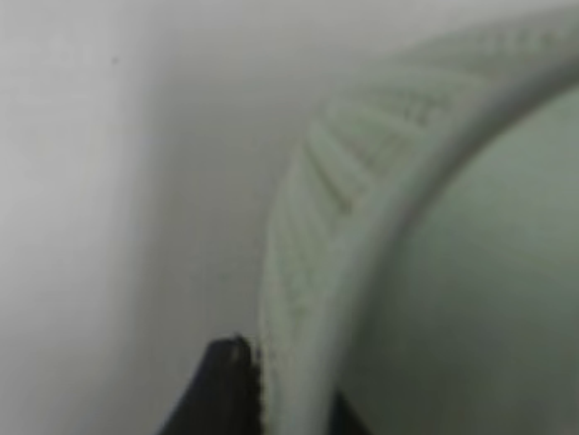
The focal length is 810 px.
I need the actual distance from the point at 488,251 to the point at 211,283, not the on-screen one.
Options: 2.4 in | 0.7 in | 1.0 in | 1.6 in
2.4 in
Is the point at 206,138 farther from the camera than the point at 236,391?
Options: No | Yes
Yes
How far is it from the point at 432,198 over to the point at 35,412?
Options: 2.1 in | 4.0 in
4.0 in
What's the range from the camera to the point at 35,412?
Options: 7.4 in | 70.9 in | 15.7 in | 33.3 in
7.4 in
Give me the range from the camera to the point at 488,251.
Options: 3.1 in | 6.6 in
6.6 in
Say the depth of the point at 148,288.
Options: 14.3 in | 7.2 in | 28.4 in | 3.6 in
7.2 in
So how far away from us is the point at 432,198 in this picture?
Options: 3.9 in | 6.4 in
6.4 in
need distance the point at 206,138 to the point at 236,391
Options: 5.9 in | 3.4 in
3.4 in
